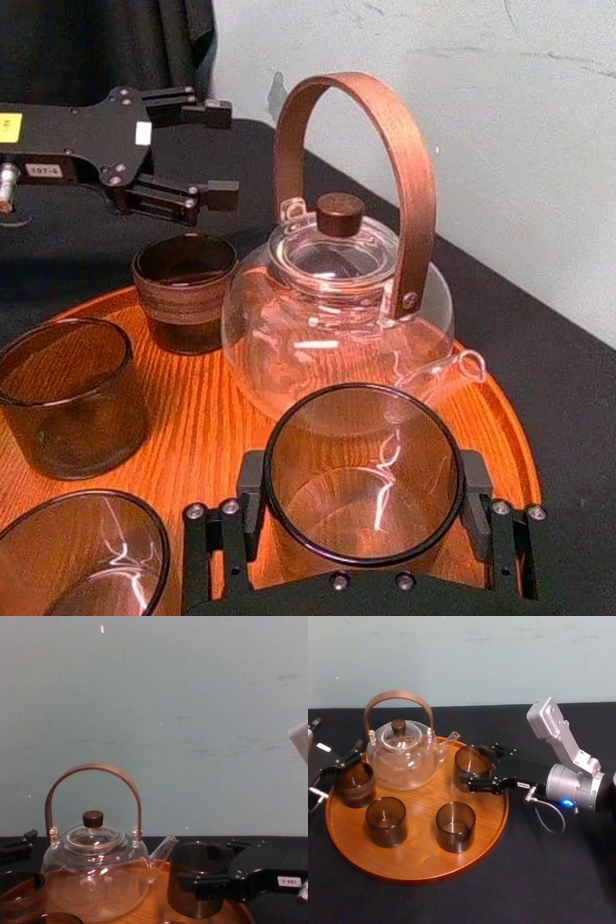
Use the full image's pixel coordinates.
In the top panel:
1. Looking at this photo, what's the depth of the point at (77, 286), in centimeters? Return JSON.
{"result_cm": 42.7}
2. what is distance of the point at (158, 95) to the camera
(Unit: centimeters) Return JSON.
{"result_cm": 34.9}
3. Distance of the point at (461, 239) relative to the point at (158, 95), in centimeters? Return JSON.
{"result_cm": 30.0}
